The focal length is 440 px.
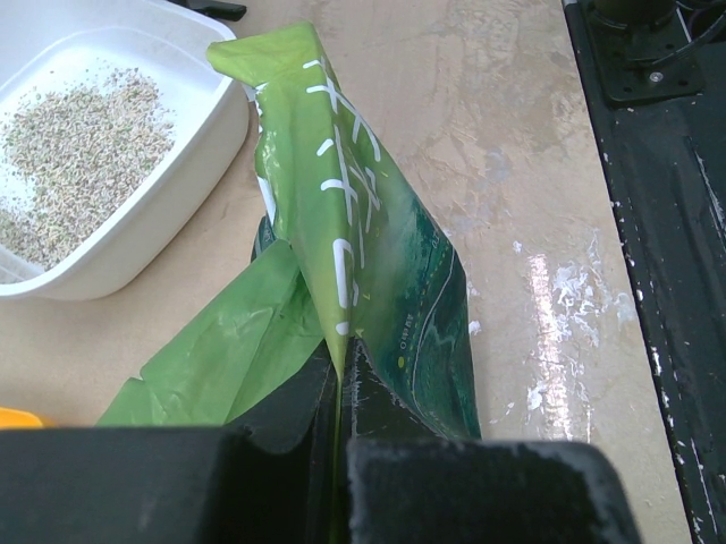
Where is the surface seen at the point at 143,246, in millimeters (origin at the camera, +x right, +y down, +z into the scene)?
(-177, -23, 343)

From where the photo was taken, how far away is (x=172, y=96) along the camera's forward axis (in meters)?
0.451

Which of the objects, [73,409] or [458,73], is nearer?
[73,409]

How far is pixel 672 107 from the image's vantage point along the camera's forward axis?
340mm

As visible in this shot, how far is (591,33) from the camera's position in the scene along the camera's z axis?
0.383 metres

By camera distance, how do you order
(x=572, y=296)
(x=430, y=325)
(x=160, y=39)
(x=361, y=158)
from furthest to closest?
1. (x=160, y=39)
2. (x=572, y=296)
3. (x=430, y=325)
4. (x=361, y=158)

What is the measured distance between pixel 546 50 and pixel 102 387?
47.0 centimetres

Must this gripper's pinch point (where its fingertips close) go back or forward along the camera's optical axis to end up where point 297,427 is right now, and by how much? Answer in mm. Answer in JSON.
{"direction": "back", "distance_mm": 71}

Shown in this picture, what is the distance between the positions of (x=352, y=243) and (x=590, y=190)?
0.271 metres

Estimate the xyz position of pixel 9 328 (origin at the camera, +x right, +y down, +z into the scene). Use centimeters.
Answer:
(-31.0, 4.5, 37.6)

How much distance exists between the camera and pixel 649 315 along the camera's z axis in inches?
11.28

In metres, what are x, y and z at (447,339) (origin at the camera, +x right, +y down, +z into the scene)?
(0.036, 0.030, 0.209)

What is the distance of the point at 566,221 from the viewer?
0.326 m

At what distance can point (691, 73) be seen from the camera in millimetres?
343

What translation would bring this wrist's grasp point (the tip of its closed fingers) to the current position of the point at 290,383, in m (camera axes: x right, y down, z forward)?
(-0.010, 0.001, -0.046)

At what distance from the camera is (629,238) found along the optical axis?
30.9 cm

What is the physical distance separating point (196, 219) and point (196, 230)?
0.012 meters

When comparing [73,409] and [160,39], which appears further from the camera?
[160,39]

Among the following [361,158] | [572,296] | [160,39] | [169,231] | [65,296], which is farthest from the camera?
[160,39]

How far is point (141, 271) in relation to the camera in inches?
14.35

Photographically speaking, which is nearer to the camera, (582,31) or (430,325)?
(430,325)

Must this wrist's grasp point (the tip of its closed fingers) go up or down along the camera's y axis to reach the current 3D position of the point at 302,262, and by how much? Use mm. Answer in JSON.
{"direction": "up", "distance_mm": 28}

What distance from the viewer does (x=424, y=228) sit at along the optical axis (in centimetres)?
19.1

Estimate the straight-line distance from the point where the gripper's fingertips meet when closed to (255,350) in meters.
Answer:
0.033

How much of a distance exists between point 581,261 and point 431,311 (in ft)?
0.562

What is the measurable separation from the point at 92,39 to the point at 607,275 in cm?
58.2

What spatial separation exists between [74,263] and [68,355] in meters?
0.108
